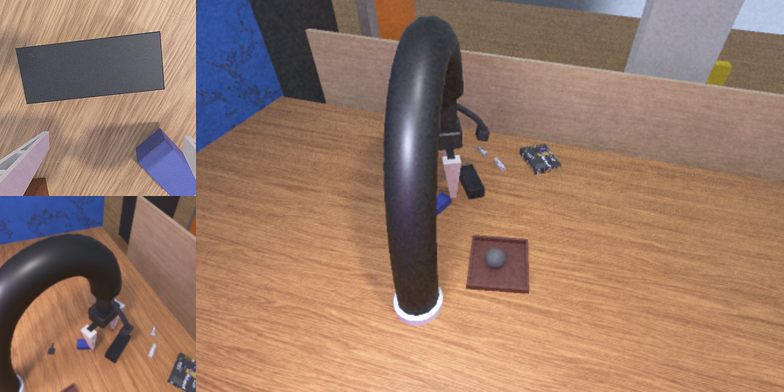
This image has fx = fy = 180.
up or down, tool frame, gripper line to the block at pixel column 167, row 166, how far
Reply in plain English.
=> In the wrist camera image, the vertical offset of the block at pixel column 167, row 166 from the gripper's pointing line is 28 millimetres down.
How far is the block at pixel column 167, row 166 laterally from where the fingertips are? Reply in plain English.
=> The side offset from the fingertips to the block at pixel column 167, row 166 works out to 42 millimetres to the right.
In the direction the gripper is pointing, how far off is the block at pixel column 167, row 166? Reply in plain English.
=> The fingertips would come level with the block at pixel column 167, row 166 after a forward move of 9 millimetres.
